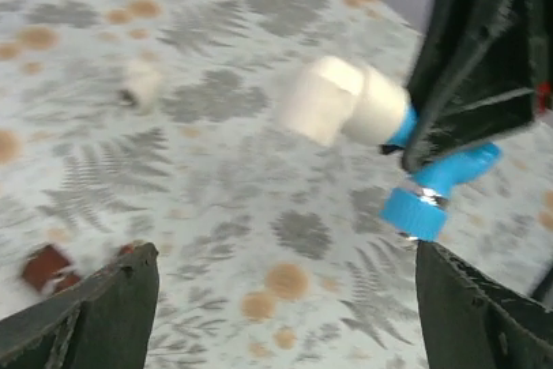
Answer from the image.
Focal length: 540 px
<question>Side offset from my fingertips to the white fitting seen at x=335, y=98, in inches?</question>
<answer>Right by 0.9 in.</answer>
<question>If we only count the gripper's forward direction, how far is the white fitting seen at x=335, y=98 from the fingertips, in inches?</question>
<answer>4.7 in.</answer>
